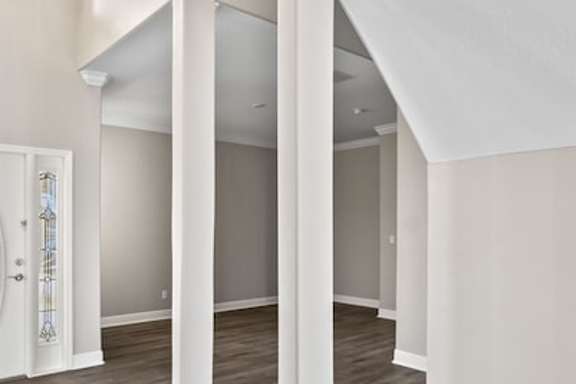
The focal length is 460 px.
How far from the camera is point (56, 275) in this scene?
13.0 feet

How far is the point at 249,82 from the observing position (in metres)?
4.91

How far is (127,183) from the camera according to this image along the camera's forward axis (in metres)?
6.21

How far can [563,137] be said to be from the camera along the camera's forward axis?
245cm

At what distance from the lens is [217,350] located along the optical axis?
4826mm

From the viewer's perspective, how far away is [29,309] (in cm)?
374

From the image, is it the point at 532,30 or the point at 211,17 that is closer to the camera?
the point at 532,30

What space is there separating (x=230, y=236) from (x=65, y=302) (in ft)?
12.4

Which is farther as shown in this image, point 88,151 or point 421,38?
point 88,151

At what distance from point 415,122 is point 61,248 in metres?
3.17

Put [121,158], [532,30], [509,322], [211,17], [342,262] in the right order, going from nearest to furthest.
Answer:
[532,30] < [509,322] < [211,17] < [121,158] < [342,262]

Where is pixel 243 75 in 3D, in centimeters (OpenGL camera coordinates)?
(-46, 114, -467)

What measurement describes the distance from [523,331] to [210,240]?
180 cm

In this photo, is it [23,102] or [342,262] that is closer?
[23,102]

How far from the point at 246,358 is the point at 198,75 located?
290cm

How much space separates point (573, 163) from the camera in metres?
2.46

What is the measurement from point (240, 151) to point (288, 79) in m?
5.84

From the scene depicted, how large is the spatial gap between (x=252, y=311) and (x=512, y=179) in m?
5.32

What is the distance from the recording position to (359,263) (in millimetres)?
8147

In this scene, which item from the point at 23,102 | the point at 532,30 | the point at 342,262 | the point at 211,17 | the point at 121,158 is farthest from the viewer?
the point at 342,262

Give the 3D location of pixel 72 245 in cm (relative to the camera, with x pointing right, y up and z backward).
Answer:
(-201, -49, -405)

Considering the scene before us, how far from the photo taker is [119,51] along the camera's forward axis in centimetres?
387

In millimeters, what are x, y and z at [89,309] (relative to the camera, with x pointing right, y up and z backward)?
(-1901, -1126, -4121)
